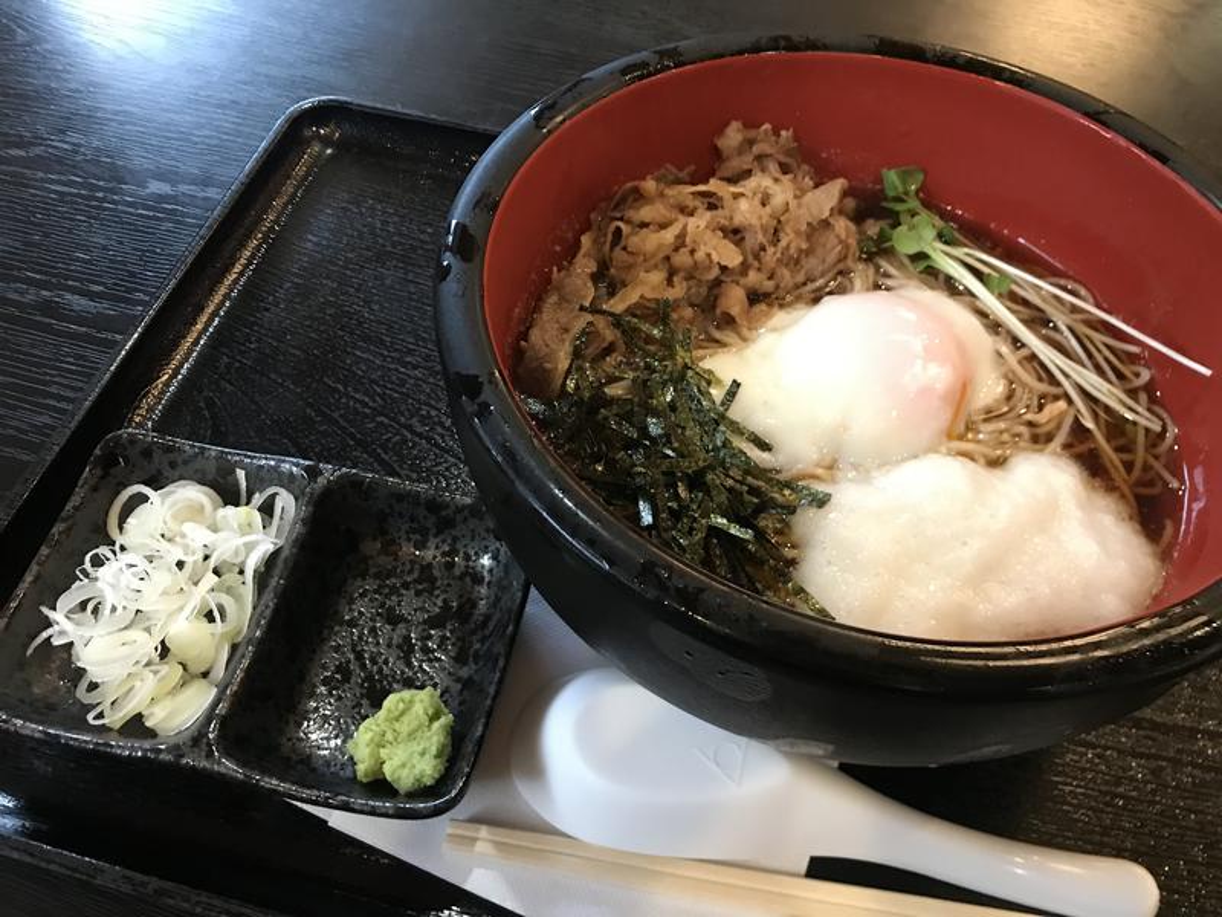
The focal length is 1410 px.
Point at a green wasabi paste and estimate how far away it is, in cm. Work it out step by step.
Position in the image: (404, 742)
Edge pixels: (364, 781), (442, 703)
Span in pixels = √((442 − 364)² + (781 − 703)²) = 110 px
Real span ≈ 2.5 cm
Depth = focal length × real span / span in pixels = 1410 × 2.5 / 110 = 32.0 cm
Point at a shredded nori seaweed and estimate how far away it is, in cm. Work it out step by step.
Position in the image: (675, 457)
Edge pixels: (575, 341), (825, 616)
Span in pixels = √((825 − 575)² + (616 − 341)²) = 372 px
Real span ≈ 8.2 cm
Depth = focal length × real span / span in pixels = 1410 × 8.2 / 372 = 31.1 cm
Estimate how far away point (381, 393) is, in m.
0.39
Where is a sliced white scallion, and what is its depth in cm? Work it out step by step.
Position in the image: (164, 599)
Edge pixels: (87, 719), (243, 474)
Span in pixels = √((243 − 87)² + (719 − 474)²) = 290 px
Real span ≈ 7.1 cm
Depth = focal length × real span / span in pixels = 1410 × 7.1 / 290 = 34.5 cm
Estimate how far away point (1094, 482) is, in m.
0.34
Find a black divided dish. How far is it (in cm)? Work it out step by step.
Position in the image: (373, 641)
Edge pixels: (287, 793), (455, 500)
Span in pixels = √((455 − 287)² + (793 − 500)²) = 338 px
Real span ≈ 8.3 cm
Depth = focal length × real span / span in pixels = 1410 × 8.3 / 338 = 34.6 cm
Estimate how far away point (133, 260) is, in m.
0.42
